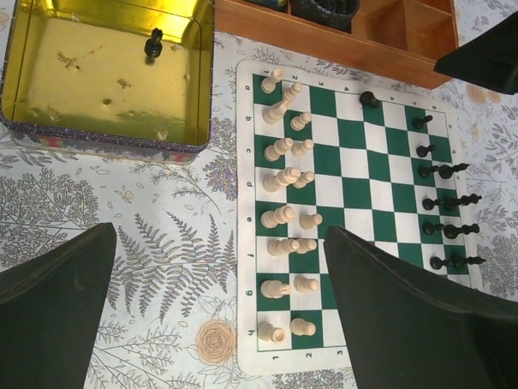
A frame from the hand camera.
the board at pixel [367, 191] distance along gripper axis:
19.7 centimeters
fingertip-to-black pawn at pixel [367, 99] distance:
38.5 centimeters
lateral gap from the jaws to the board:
17.0 centimeters to the right
